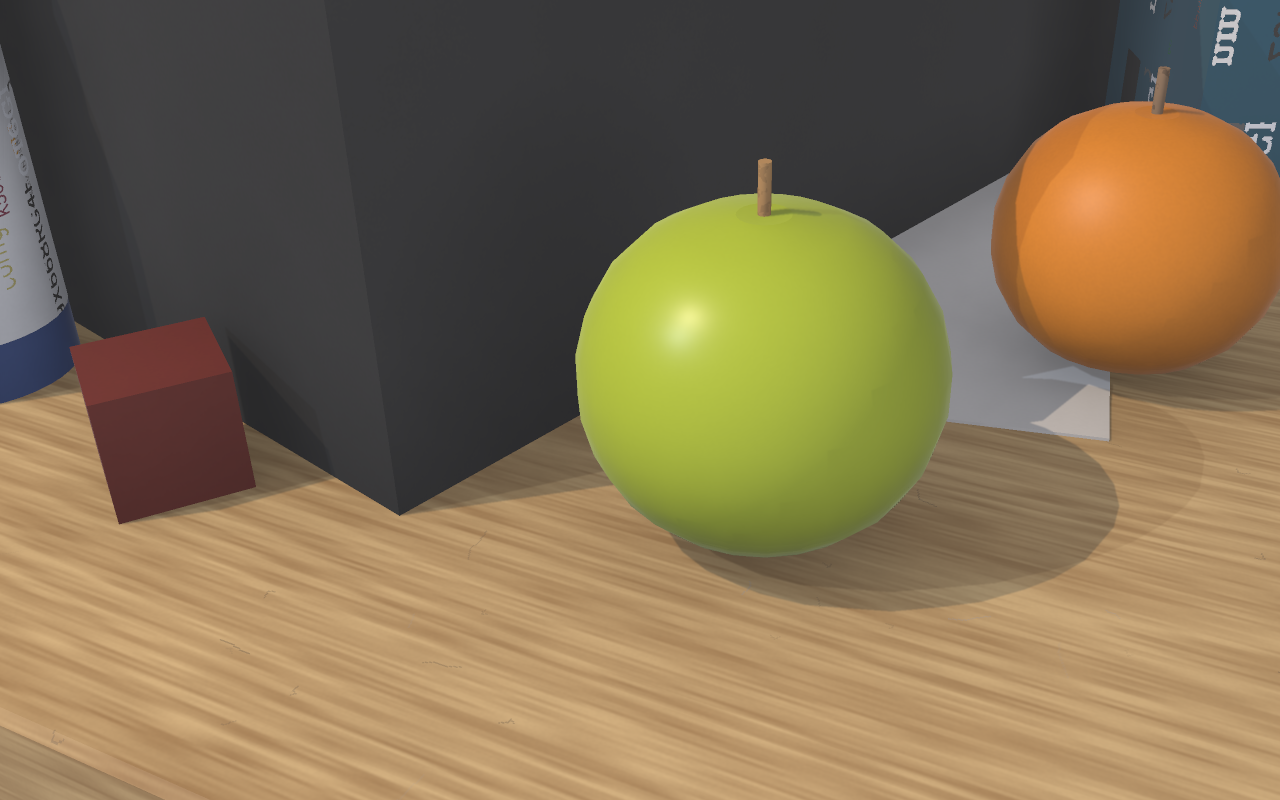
The distance of the point at <559, 733> from the cube located at <164, 418> is about 0.112 meters.
The distance of the point at <562, 389> from the point at <186, 215> is about 0.091 meters.
The distance of the point at <1079, 453> from the point at <1069, 185> is about 0.059 meters.
The distance of the point at <684, 262> from the point at <1103, 704> is about 0.104 meters.
The depth of the cube located at <164, 418> is 0.281 meters.
How much farther the point at <186, 215> is than the point at <559, 733> from the camera: 0.070 meters.
The camera is separated from the point at <562, 389> by 0.312 meters.
